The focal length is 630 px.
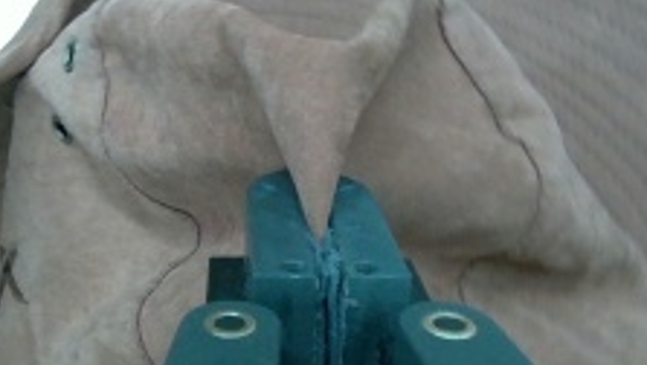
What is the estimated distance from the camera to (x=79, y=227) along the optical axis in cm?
15.1

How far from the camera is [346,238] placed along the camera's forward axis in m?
0.092

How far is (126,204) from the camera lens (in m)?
0.151

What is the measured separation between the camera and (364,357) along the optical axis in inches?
3.28

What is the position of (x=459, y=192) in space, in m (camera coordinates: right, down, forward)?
(0.028, 0.002, 0.136)

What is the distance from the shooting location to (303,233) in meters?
0.094

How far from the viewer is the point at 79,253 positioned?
0.149 metres

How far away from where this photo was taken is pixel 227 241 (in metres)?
0.144

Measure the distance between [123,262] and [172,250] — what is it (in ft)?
0.041

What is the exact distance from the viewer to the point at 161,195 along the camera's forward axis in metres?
0.146

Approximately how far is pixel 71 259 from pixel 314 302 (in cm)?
8.9

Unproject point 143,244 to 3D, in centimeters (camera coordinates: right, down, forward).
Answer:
(-4.4, 1.5, 14.8)

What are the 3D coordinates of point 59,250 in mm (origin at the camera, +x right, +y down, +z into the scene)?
(-66, 17, 150)

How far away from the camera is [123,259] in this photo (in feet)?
0.482
